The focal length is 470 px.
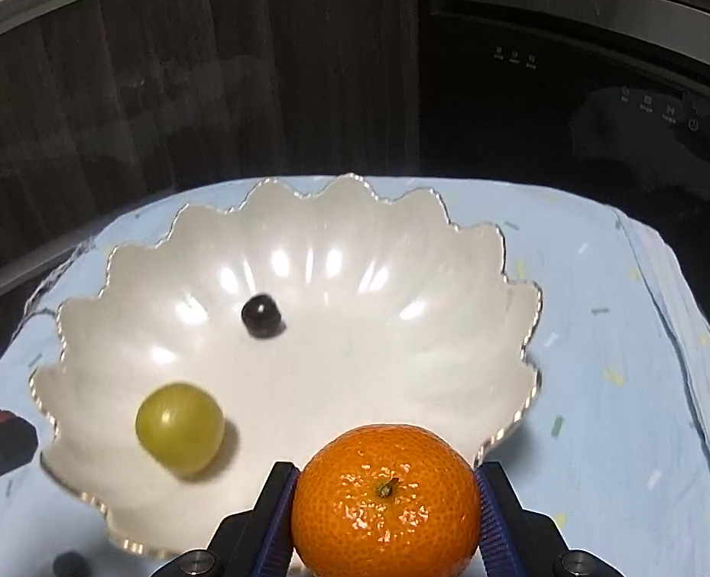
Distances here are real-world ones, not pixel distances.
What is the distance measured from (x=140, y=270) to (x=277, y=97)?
424mm

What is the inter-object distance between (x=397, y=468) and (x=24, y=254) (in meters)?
0.675

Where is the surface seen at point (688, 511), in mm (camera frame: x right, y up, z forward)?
(175, -112, 180)

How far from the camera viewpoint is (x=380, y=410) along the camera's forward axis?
0.844 feet

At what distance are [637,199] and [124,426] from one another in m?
0.512

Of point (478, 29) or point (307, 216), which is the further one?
point (478, 29)

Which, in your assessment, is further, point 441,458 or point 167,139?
point 167,139

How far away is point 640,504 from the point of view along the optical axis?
0.191 m

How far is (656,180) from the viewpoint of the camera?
15.97 inches

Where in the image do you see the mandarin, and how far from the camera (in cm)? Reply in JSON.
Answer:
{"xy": [385, 513], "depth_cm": 8.7}

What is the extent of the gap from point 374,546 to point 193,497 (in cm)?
17.2

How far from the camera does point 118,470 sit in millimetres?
213

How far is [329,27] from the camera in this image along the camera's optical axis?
0.618m

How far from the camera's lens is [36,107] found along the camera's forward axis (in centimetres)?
46.6

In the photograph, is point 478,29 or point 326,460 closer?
point 326,460

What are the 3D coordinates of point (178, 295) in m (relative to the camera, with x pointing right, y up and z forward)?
(-0.128, -0.003, 0.326)

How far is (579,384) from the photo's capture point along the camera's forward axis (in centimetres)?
25.9

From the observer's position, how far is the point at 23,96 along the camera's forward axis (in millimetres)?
448
